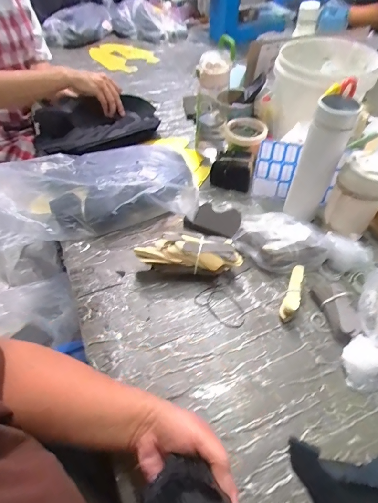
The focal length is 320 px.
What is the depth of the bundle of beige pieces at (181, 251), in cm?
54.9
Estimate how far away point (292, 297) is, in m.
0.494
